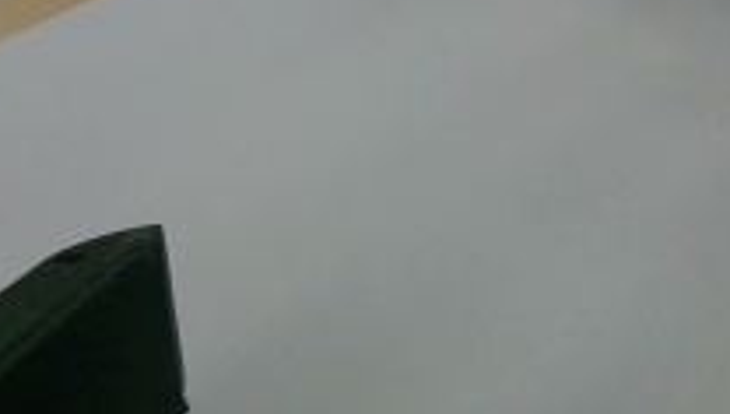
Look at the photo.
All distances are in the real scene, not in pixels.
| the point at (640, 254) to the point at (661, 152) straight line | 5.2 cm. |
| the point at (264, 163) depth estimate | 29.6 cm. |
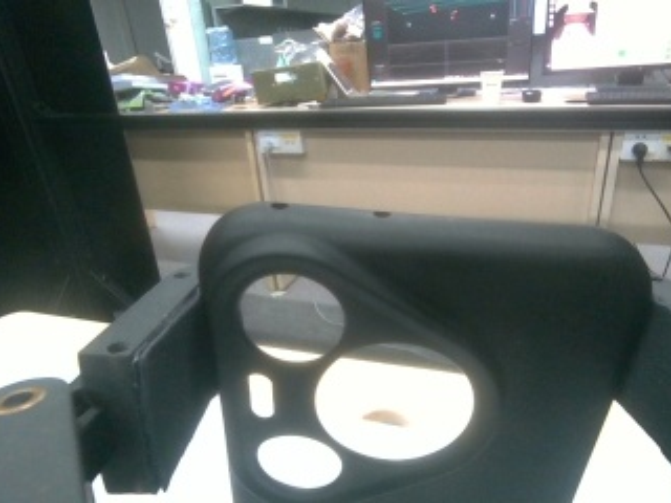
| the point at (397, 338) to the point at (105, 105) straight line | 144.9 cm. |
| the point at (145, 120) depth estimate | 121.9 cm. |
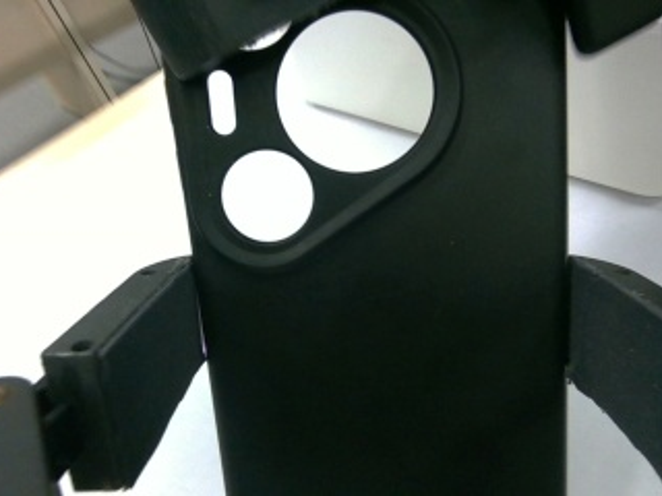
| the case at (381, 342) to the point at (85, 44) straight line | 172.5 cm. |
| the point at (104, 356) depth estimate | 6.4 cm. |
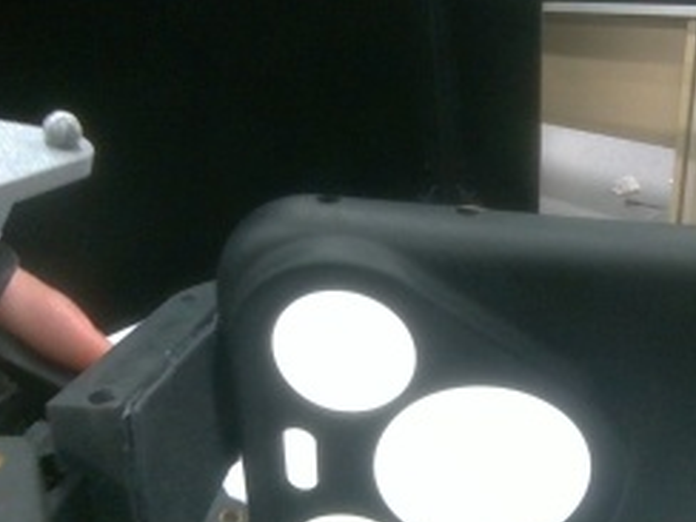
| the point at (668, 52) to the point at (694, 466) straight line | 172.6 cm. |
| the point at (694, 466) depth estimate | 7.7 cm. |
